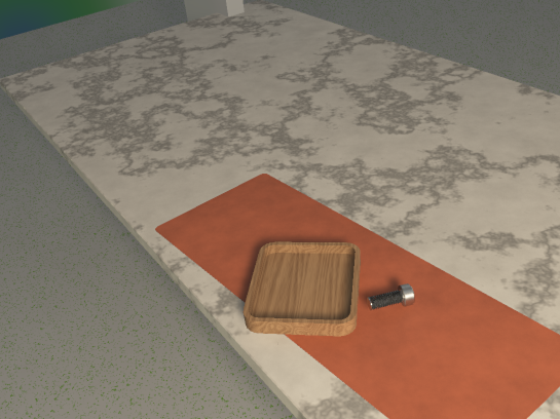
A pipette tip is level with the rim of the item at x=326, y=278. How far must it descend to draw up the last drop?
16 millimeters.
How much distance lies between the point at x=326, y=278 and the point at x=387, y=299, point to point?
109 millimeters.
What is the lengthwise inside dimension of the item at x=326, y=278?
167 millimeters.
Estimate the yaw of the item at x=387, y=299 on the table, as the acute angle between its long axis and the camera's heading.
81°.
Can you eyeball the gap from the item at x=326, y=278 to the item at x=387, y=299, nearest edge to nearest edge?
13 millimeters.
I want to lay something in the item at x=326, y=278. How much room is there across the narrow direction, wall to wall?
145 millimeters.
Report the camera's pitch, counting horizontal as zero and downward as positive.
34°.
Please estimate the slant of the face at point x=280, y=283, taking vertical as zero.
90°.
